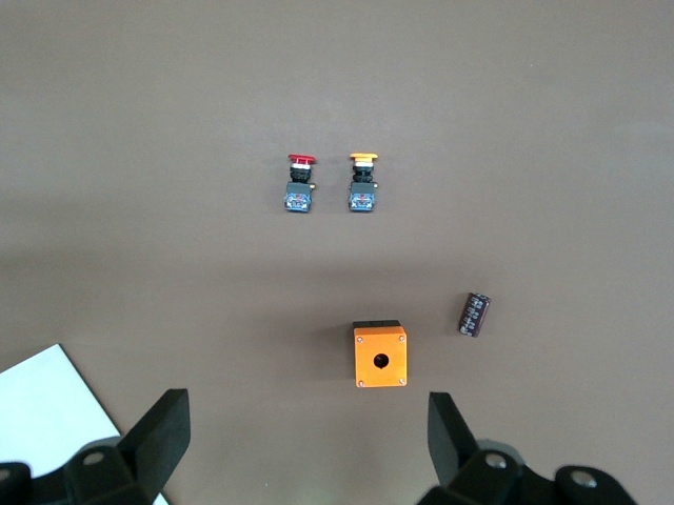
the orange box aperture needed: 7.1 centimeters
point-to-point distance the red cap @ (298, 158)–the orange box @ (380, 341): 27.7 centimeters
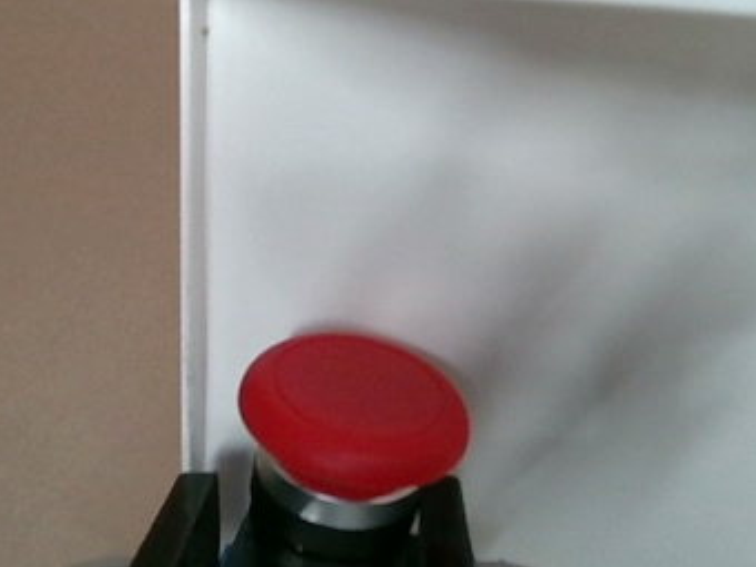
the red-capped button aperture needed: 3.5 centimeters
